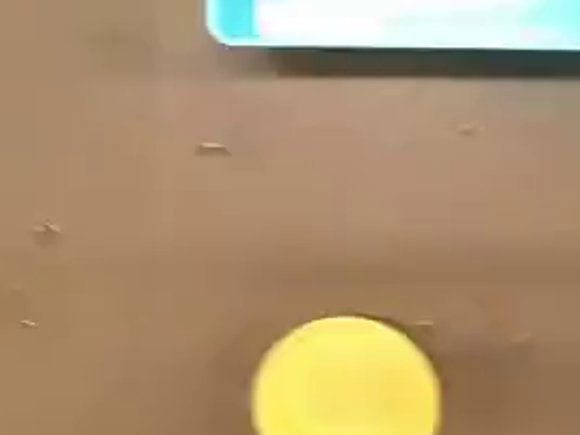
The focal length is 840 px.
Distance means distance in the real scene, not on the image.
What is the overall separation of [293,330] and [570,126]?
0.236m

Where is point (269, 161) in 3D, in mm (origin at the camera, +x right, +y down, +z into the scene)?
(-13, -38, 577)

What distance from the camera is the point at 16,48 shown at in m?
0.590

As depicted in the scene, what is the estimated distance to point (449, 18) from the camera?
55.1 centimetres

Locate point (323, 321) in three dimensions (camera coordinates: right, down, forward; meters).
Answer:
(0.023, 0.067, 0.543)

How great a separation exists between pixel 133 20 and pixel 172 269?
0.170 m

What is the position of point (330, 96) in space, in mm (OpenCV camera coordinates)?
(28, -81, 567)

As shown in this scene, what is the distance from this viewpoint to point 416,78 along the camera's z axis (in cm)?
55.8

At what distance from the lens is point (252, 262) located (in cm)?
58.7

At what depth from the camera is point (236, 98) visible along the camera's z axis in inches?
22.63

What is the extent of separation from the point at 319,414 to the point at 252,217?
0.141 meters

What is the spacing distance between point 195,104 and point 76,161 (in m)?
0.091

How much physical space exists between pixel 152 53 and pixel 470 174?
0.229m

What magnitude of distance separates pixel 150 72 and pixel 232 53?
57mm

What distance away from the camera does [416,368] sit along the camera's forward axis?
54.0cm

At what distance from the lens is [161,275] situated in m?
0.596

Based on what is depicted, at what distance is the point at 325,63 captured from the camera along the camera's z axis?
0.565 meters

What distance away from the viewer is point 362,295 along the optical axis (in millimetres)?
579
